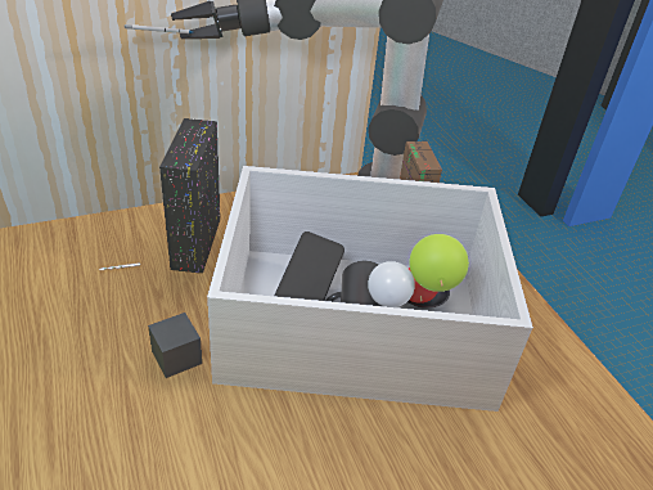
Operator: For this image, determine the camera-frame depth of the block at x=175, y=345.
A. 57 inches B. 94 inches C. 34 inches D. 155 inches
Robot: C
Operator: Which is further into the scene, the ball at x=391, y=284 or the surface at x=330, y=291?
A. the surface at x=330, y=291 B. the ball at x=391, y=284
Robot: A
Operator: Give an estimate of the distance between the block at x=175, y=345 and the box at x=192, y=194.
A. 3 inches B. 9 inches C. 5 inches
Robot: B
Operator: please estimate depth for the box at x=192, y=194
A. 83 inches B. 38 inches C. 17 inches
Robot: B
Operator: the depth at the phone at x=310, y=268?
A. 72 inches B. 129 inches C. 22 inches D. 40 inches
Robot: D
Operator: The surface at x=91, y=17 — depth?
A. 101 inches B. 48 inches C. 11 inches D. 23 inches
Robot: B
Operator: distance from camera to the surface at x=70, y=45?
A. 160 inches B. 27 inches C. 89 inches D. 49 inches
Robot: D
